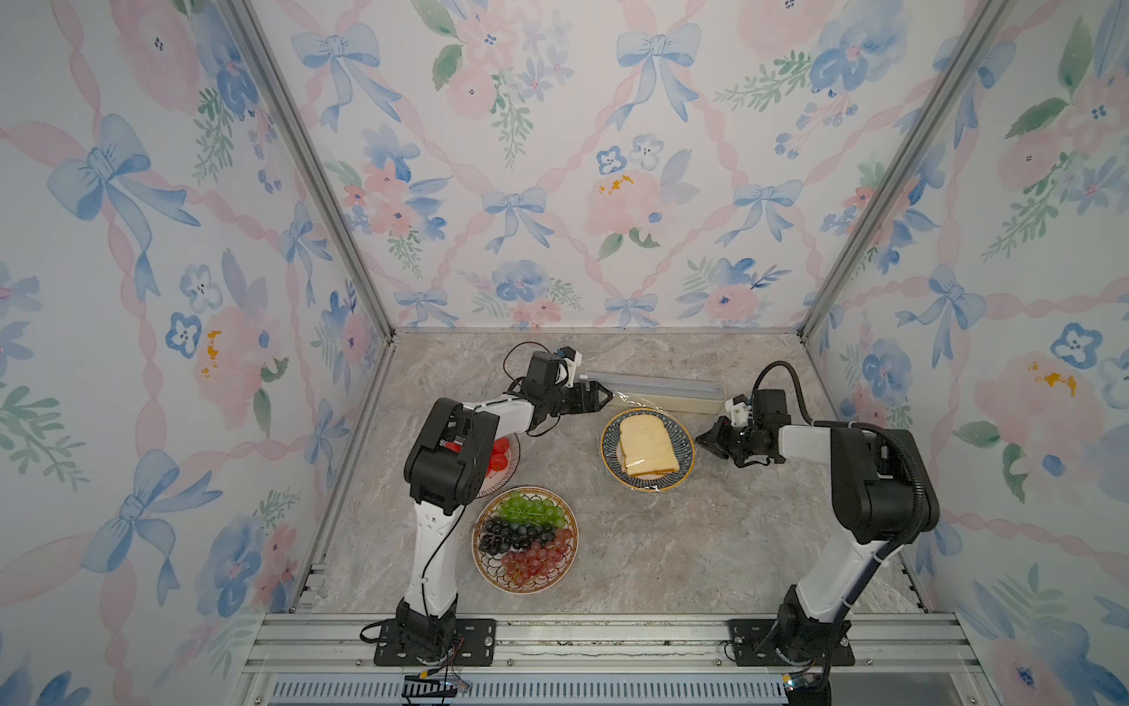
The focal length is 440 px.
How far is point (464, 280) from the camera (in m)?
1.146
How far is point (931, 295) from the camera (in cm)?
84.9
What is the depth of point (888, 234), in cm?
95.8
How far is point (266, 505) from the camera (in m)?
0.778
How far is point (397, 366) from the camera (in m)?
1.167
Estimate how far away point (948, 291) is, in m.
0.804
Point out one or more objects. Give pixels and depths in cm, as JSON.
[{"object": "patterned fruit plate", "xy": [493, 566], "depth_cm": 82.7}, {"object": "red grapes", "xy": [521, 563], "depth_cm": 80.7}, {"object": "black grapes", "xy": [498, 535], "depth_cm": 83.3}, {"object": "green grapes", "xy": [516, 506], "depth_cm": 87.4}]
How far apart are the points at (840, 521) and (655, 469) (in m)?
0.409
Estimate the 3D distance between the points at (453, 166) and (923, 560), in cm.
123.7
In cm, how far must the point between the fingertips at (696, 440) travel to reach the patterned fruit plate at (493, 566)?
51.8
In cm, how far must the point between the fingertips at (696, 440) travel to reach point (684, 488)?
12.4
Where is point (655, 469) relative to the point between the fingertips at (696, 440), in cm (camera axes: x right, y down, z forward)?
-11.1, 5.0, -8.5
